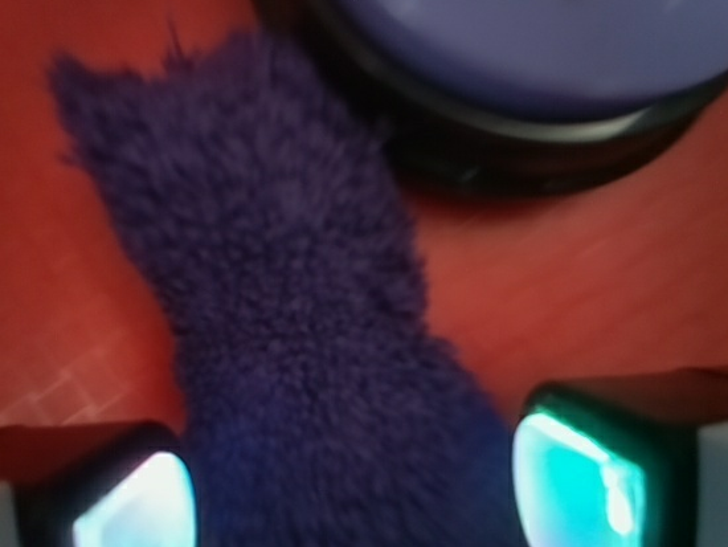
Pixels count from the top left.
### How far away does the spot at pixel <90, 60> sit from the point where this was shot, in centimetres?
Its depth is about 8.5 cm.

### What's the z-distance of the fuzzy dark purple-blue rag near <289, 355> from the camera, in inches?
Approximately 2.5 in.

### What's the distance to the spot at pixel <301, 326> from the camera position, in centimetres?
It's roughly 6.5 cm from the lens.

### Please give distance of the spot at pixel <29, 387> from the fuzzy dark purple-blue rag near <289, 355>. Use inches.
Roughly 2.4 in.

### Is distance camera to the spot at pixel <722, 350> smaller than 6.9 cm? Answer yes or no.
No

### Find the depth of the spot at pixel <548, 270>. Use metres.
0.091 m or so.

